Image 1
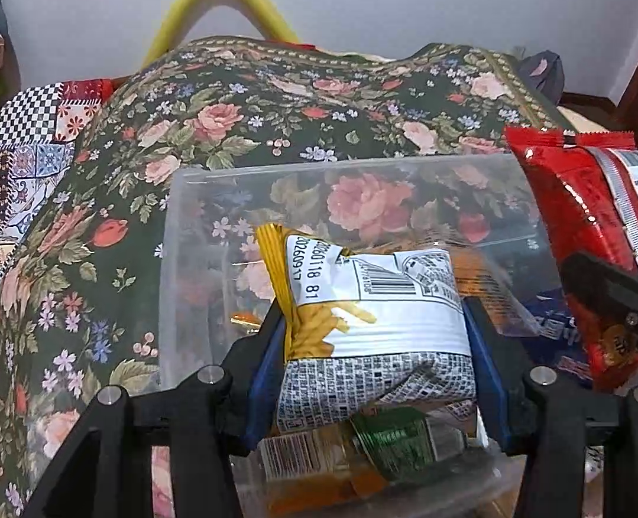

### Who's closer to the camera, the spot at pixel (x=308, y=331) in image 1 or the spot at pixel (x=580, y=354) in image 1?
The spot at pixel (x=308, y=331) in image 1

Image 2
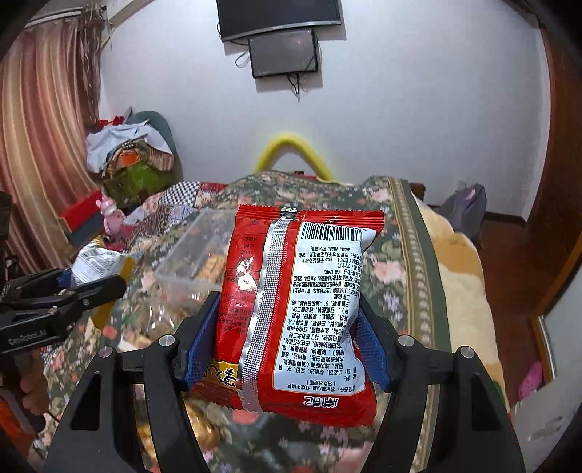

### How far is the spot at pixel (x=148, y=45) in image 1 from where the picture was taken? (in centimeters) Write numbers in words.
One hundred five centimetres

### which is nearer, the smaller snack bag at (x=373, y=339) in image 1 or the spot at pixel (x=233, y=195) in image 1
The smaller snack bag at (x=373, y=339) in image 1

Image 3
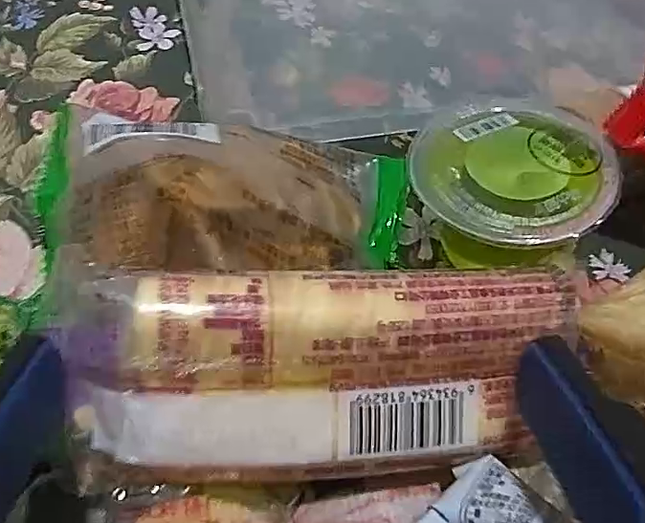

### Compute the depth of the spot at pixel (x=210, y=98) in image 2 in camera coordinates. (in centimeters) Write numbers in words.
One hundred twenty-six centimetres

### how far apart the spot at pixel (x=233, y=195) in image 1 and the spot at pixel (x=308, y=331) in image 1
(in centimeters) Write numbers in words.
Ten centimetres

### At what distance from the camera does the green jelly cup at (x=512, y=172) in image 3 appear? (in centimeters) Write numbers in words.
Fifteen centimetres

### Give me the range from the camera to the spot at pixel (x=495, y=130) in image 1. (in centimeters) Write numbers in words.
Thirty-six centimetres

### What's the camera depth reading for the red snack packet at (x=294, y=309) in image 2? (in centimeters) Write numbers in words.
Nine centimetres

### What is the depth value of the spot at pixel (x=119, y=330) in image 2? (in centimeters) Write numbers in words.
Twenty-seven centimetres

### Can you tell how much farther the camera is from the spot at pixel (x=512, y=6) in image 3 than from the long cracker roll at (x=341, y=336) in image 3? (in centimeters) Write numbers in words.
Five centimetres

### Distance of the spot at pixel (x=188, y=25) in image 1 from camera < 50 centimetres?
No

